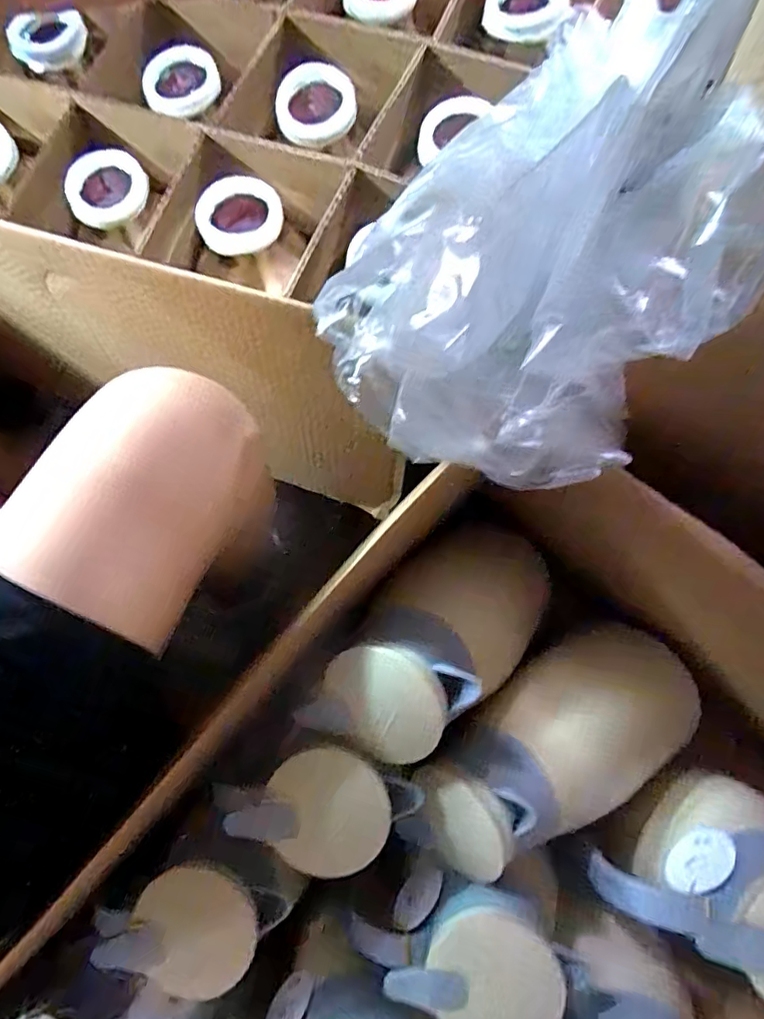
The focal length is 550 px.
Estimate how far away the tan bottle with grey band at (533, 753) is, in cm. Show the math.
Edges: (443, 863), (665, 645)
Physical span ~ 24.4 cm
Apparent span = sqrt((665 - 443)**2 + (863 - 645)**2) = 311 px
Distance from the camera = focal length * physical span / apparent span = 550 * 24.4 / 311 = 43.2 cm
